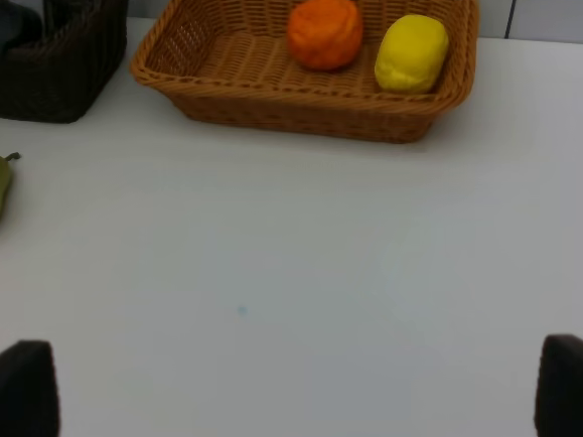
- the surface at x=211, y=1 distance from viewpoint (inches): 25.4
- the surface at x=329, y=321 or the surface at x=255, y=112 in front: surface at x=329, y=321
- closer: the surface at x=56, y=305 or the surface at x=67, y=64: surface at x=56, y=305
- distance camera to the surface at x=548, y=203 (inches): 19.3
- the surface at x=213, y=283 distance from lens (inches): 18.1
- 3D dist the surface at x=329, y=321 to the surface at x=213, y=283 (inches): 3.7
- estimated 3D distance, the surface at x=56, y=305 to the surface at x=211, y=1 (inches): 14.2
